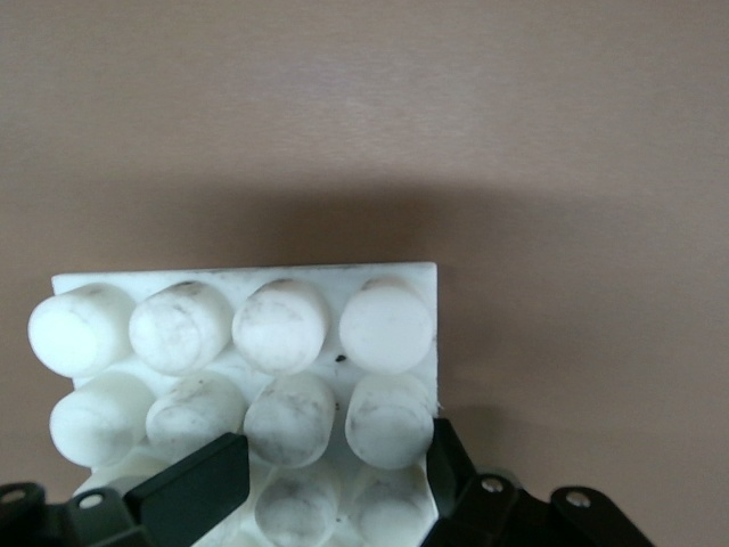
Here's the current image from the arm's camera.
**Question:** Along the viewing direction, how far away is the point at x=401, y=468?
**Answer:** 14.8cm

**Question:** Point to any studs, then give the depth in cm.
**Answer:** x=325, y=479, 15.3cm

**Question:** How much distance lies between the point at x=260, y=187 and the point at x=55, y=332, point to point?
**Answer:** 7.7cm

